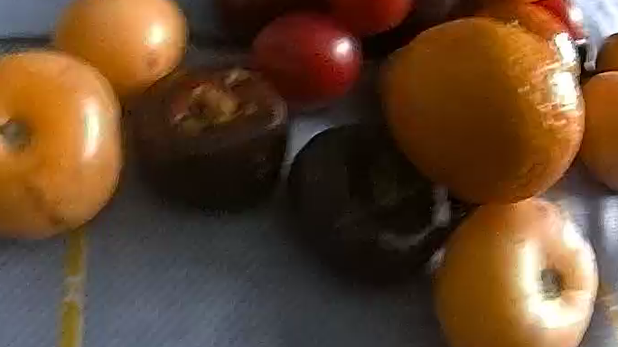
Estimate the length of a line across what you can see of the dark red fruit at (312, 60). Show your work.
Actual size ≈ 2.9 cm
Edge pixels: (275, 21), (343, 93)
Apparent size = √((343 − 275)² + (93 − 21)²) = 99 px
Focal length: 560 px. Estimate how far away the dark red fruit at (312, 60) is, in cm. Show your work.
Depth = focal length × actual size ÷ apparent size = 560 × 2.9 ÷ 99 = 16.4 cm
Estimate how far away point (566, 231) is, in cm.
12.4
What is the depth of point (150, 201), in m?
0.146
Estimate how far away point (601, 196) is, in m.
0.178
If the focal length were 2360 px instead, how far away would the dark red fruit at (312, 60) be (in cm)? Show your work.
Depth = focal length × actual size ÷ apparent size = 2360 × 2.9 ÷ 99 = 69.1 cm
